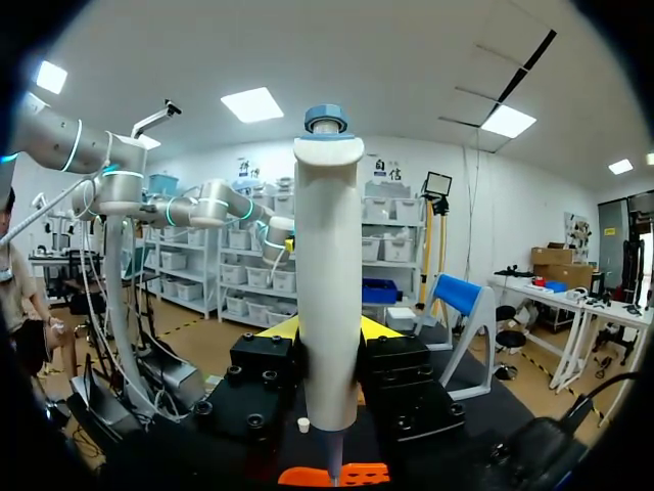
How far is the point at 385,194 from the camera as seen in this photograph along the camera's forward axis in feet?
8.769

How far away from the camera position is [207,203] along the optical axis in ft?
2.235

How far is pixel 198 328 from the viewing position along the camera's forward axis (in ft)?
6.689

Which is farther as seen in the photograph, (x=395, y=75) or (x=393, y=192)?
(x=393, y=192)

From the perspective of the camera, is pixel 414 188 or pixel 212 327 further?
pixel 414 188

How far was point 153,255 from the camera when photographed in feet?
8.940

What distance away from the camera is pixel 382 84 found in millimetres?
1644

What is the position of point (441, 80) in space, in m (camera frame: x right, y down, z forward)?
(1.016, -1.459, 1.386)

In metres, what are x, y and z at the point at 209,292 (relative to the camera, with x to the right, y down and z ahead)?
(-1.691, 0.737, 2.600)

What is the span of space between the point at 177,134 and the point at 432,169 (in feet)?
12.763

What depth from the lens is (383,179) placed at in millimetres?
2690

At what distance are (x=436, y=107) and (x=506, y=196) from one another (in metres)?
1.782

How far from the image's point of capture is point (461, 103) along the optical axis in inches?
64.94

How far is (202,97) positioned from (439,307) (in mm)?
3861

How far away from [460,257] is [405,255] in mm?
1068

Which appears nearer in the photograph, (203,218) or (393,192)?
(203,218)

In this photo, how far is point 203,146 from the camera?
305.6 centimetres

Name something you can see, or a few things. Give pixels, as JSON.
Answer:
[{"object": "pipette", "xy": [328, 256]}]
